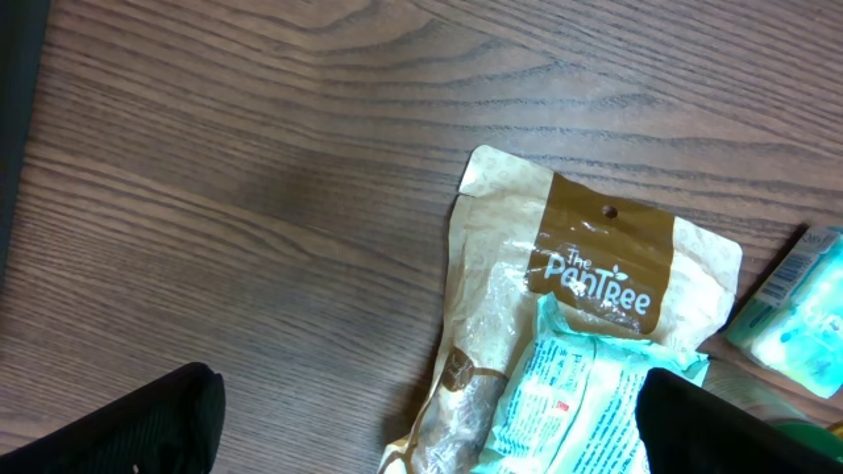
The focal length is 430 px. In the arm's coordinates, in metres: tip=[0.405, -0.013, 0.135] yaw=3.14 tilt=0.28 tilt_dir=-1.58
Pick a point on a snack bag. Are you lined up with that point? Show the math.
Snack bag: at (636, 270)
Spot straight below the gripper: (419, 254)
Error right in the image ≈ 0.107 m
Error up in the image ≈ -0.001 m
Image right, in the arm's axes = (cos(yaw), sin(yaw)) = (cos(3.14), sin(3.14)) = (-1.000, 0.002)
Image up, in the arm's axes = (-sin(yaw), cos(yaw)) = (-0.002, -1.000)
Move = error right × image right + error up × image up = 0.107 × (-1.000, 0.002) + (-0.001) × (-0.002, -1.000) = (-0.107, 0.001) m
New position = tip + move = (0.405, -0.013) + (-0.107, 0.001) = (0.298, -0.012) m
Distance to move = √((-0.107)² + 0.001²) = 0.107 m
Lined up (within 0.02 m)? 0.107 ≥ 0.02, so no
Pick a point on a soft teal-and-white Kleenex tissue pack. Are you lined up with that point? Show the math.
Soft teal-and-white Kleenex tissue pack: at (785, 329)
Spot straight below the gripper: (419, 254)
Error right in the image ≈ 0.183 m
Error up in the image ≈ -0.030 m
Image right, in the arm's axes = (cos(yaw), sin(yaw)) = (cos(3.14), sin(3.14)) = (-1.000, 0.002)
Image up, in the arm's axes = (-sin(yaw), cos(yaw)) = (-0.002, -1.000)
Move = error right × image right + error up × image up = 0.183 × (-1.000, 0.002) + (-0.030) × (-0.002, -1.000) = (-0.183, 0.030) m
New position = tip + move = (0.405, -0.013) + (-0.183, 0.030) = (0.222, 0.017) m
Distance to move = √((-0.183)² + 0.030²) = 0.185 m
Lined up (within 0.02 m)? 0.185 ≥ 0.02, so no
